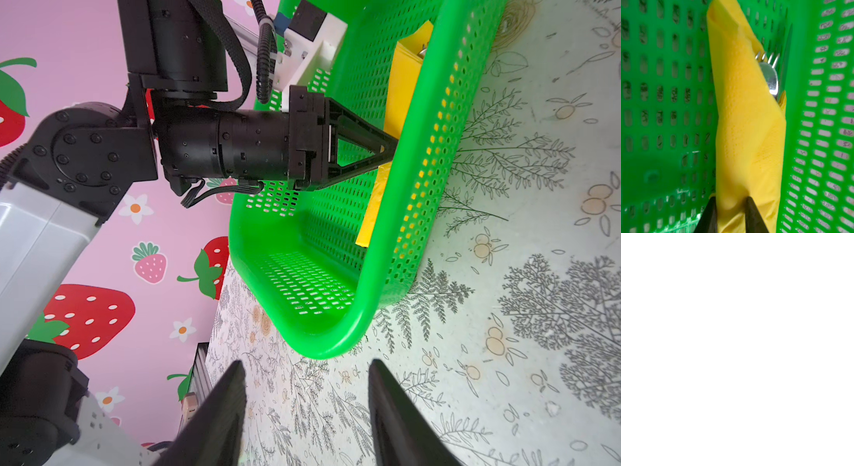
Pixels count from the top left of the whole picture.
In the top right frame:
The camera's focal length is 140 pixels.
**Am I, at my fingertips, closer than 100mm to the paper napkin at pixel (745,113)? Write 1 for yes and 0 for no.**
1

